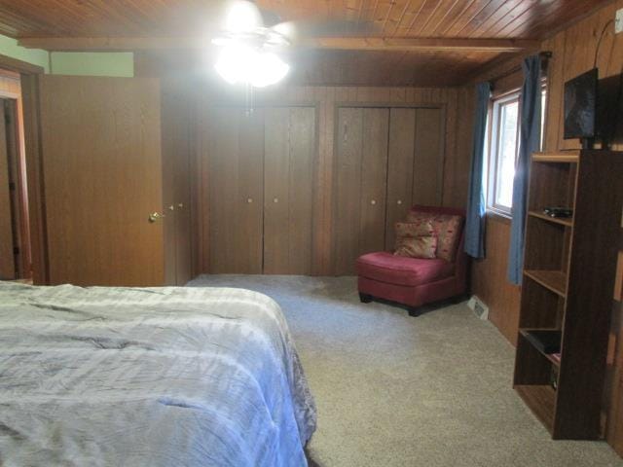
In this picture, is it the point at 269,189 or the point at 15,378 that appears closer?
the point at 15,378

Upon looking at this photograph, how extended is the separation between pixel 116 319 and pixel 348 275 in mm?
3916

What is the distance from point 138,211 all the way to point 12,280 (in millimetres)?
2307

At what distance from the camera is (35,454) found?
3.59 ft

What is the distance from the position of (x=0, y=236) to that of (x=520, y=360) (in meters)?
4.84

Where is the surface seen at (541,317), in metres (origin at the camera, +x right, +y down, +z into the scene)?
(1.34, 0.49, 2.91)

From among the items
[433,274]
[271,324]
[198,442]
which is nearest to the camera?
[198,442]

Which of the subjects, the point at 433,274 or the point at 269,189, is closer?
the point at 433,274

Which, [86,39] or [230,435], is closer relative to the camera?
[230,435]

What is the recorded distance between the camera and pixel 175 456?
1.10 m

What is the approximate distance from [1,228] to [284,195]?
2.87m

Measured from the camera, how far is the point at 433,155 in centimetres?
542

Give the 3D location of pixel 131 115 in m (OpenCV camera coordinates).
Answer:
(-1.28, -0.84, 3.57)

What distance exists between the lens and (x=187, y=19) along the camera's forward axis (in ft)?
9.50

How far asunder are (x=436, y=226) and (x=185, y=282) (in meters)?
2.55

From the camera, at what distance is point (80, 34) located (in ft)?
10.8

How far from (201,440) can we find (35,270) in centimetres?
319

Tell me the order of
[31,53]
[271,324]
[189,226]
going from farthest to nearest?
[189,226], [31,53], [271,324]

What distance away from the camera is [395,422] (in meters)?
2.55

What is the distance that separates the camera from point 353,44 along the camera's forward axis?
3285mm

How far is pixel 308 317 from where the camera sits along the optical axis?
420 centimetres

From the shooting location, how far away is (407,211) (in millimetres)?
5516

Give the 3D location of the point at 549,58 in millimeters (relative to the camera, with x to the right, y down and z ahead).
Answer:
(1550, -1138, 3254)
